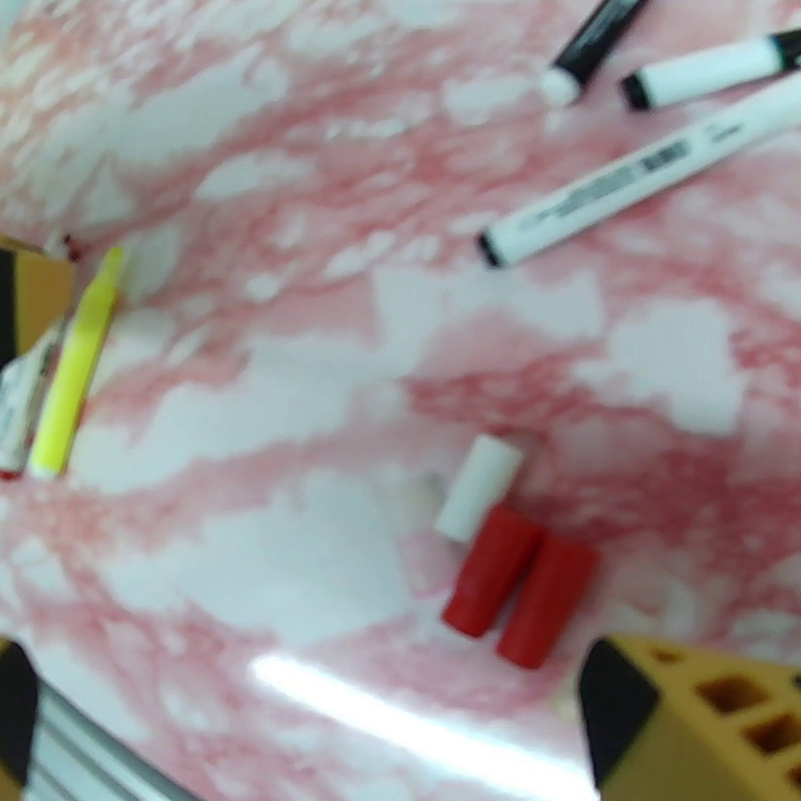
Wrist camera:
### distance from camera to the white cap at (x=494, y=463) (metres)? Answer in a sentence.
The camera is separated from the white cap at (x=494, y=463) by 0.178 metres.

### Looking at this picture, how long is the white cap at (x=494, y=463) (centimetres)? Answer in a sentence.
The physical length of the white cap at (x=494, y=463) comes to roughly 3.2 centimetres.

